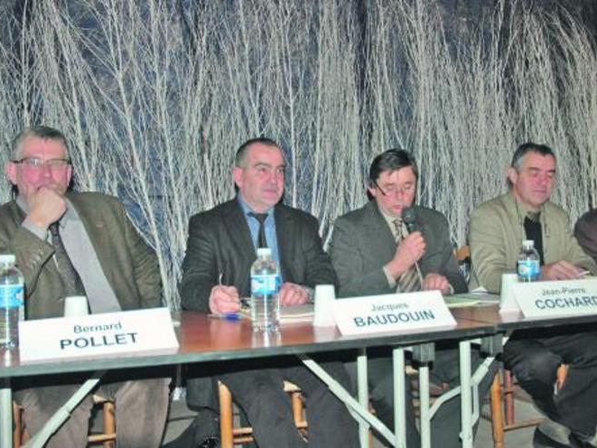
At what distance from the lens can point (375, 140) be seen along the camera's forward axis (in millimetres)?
3939

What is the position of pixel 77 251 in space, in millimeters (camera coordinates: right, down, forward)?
(-832, 104, 2424)

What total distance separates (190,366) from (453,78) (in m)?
2.67

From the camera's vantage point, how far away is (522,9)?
440 centimetres

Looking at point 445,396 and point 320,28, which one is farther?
point 320,28

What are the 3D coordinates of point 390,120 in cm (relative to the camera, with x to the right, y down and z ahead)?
(57, -64, 398)

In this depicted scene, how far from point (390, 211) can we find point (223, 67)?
1.38 meters

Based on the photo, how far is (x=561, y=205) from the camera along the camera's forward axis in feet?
14.5

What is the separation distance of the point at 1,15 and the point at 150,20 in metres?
0.74

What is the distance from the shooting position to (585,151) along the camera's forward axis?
452cm

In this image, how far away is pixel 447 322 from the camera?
1850 millimetres

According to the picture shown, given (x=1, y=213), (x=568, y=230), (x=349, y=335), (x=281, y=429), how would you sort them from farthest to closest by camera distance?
(x=568, y=230)
(x=1, y=213)
(x=281, y=429)
(x=349, y=335)

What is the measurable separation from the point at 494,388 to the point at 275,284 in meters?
1.30

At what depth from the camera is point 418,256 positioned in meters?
2.61

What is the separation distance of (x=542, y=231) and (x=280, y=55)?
1.77 meters

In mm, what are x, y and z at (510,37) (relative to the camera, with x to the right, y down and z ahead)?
(1446, -1271, 4337)

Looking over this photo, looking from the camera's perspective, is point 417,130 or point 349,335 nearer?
point 349,335

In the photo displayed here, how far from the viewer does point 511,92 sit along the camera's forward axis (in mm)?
4310

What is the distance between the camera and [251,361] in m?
2.28

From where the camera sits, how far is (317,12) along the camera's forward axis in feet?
12.7

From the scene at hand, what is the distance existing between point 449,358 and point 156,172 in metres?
1.91

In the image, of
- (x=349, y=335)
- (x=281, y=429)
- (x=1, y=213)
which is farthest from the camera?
(x=1, y=213)

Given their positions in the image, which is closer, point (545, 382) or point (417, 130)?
point (545, 382)
